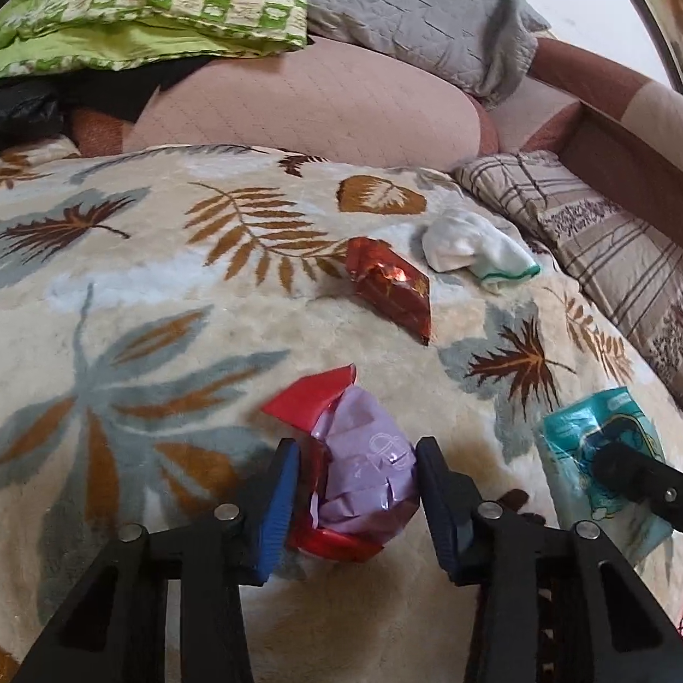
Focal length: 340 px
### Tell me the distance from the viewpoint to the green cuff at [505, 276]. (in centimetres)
26.4 cm.

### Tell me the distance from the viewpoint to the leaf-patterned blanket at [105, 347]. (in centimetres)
12.3 cm.

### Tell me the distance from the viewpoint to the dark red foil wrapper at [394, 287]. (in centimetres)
19.6 cm.

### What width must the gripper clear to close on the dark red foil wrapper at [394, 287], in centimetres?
3.7 cm.

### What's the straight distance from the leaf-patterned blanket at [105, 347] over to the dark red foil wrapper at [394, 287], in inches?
6.3 in.

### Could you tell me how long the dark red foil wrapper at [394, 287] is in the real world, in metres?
0.070 m.

